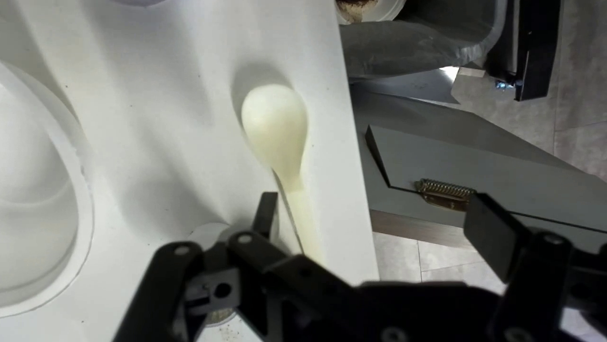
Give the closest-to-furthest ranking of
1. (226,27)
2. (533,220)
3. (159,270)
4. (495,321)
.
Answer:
(495,321) < (159,270) < (226,27) < (533,220)

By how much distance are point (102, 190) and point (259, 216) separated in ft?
0.443

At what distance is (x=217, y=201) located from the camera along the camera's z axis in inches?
8.56

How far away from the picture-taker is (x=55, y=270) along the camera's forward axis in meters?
0.179

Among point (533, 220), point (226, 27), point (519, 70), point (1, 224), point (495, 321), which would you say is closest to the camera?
point (495, 321)

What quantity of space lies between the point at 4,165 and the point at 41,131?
34 millimetres

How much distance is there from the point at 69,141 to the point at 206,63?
0.075 meters

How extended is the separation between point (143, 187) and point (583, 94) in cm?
122.6

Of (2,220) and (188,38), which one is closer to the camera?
(188,38)

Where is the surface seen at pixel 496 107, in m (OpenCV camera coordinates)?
(0.568, -0.187, 1.022)

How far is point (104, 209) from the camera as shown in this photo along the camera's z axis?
0.221 meters

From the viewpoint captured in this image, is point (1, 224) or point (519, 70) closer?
point (1, 224)

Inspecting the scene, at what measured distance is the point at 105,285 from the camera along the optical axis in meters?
0.243

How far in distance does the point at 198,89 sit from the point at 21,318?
0.219 m

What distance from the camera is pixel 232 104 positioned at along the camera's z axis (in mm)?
194

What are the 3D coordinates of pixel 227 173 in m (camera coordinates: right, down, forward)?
(-0.045, 0.001, 0.210)

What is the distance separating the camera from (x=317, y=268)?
9.3cm

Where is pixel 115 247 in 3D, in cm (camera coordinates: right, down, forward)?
(-12.4, 5.1, 23.2)

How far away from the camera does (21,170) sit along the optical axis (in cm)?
21.0

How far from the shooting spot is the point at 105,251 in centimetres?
23.3

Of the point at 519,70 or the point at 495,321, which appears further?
the point at 519,70

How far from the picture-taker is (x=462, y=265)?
1.222 metres

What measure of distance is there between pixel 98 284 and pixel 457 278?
1.256 m
